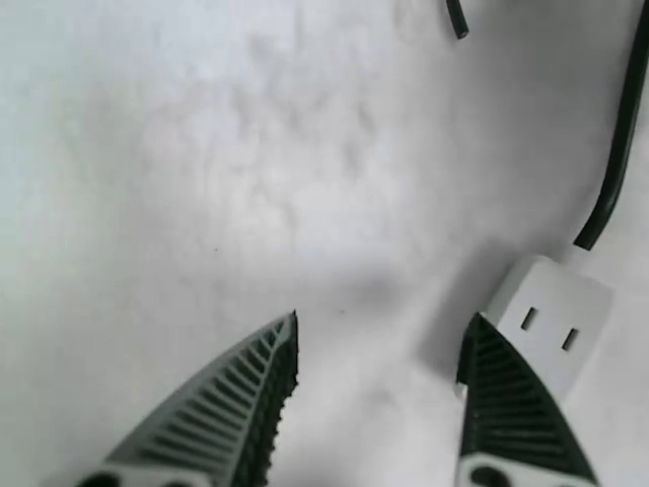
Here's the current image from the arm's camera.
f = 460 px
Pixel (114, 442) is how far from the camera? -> About 6.8 in.
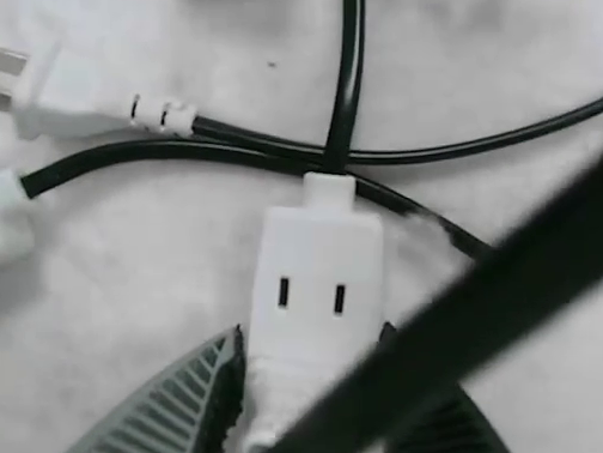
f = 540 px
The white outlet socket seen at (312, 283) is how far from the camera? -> About 4.2 in.
